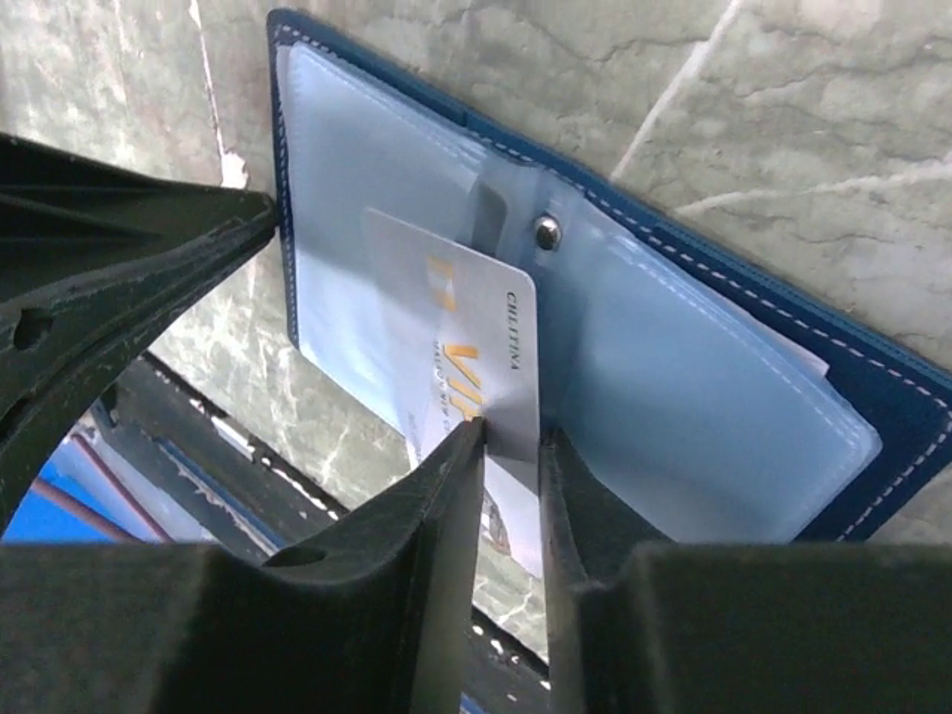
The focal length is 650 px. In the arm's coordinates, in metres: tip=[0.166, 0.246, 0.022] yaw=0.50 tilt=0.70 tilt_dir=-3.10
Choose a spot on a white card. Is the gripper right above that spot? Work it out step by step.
White card: at (455, 296)
Going straight down, the gripper lands at: (510, 435)
Gap right in the image ≈ -0.013 m
Gap up in the image ≈ 0.032 m
Image right, in the arm's axes = (cos(yaw), sin(yaw)) = (cos(0.50), sin(0.50)) = (0.878, 0.479)
Image up, in the arm's axes = (-sin(yaw), cos(yaw)) = (-0.479, 0.878)
Move = gap right · image right + gap up · image up = -0.013 · (0.878, 0.479) + 0.032 · (-0.479, 0.878) = (-0.027, 0.022) m
Target = tip + move = (0.166, 0.246) + (-0.027, 0.022) = (0.139, 0.268) m
Length of the move = √((-0.027)² + 0.022²) = 0.035 m
Lined up (within 0.02 m)? 0.035 ≥ 0.02, so no
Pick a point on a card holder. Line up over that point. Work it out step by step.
Card holder: at (731, 439)
Going straight down, the gripper lands at: (510, 435)
Gap right in the image ≈ 0.048 m
Gap up in the image ≈ 0.021 m
Image right, in the arm's axes = (cos(yaw), sin(yaw)) = (cos(0.50), sin(0.50)) = (0.878, 0.479)
Image up, in the arm's axes = (-sin(yaw), cos(yaw)) = (-0.479, 0.878)
Move = gap right · image right + gap up · image up = 0.048 · (0.878, 0.479) + 0.021 · (-0.479, 0.878) = (0.032, 0.041) m
Target = tip + move = (0.166, 0.246) + (0.032, 0.041) = (0.198, 0.287) m
Length of the move = √(0.032² + 0.041²) = 0.052 m
Lined up to begin with (within 0.02 m)? 0.052 ≥ 0.02, so no
